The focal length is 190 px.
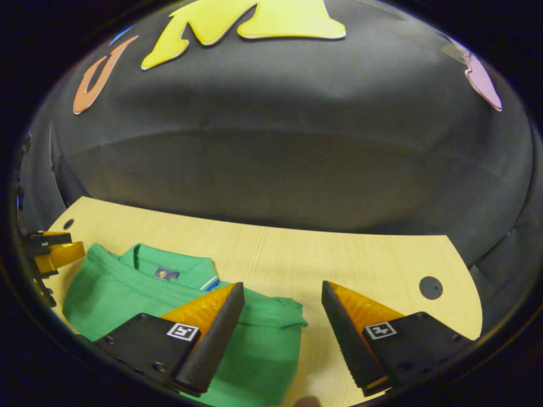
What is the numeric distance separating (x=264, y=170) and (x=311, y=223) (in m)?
0.14

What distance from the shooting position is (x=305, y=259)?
254 millimetres

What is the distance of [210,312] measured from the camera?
93 mm

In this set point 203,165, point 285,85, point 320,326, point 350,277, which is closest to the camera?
point 320,326

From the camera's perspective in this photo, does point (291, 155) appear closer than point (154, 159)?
Yes

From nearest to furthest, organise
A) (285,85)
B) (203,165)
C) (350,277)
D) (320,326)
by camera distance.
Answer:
(320,326), (285,85), (350,277), (203,165)

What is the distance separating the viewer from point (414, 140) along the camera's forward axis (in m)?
0.18

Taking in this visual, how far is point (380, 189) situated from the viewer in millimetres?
249

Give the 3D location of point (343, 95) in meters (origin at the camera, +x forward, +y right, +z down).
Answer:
(0.169, 0.085, -0.151)

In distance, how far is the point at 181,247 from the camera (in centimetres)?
26.5

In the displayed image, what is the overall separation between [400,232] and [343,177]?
208 mm

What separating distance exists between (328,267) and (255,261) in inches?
4.16

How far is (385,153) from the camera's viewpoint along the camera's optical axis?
0.681 feet

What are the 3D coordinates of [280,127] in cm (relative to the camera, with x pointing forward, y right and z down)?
(21.4, 1.1, -11.1)

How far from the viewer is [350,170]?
23.9 centimetres

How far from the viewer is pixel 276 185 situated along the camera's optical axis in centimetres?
27.7

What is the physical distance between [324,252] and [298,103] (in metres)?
0.24

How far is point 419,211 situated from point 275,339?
1.109 feet

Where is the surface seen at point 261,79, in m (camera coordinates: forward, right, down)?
(0.174, -0.015, -0.174)

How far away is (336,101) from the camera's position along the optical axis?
0.581 feet

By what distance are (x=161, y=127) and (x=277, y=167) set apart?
0.21 metres

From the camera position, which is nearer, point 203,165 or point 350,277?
point 350,277

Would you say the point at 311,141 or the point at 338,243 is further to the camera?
the point at 338,243
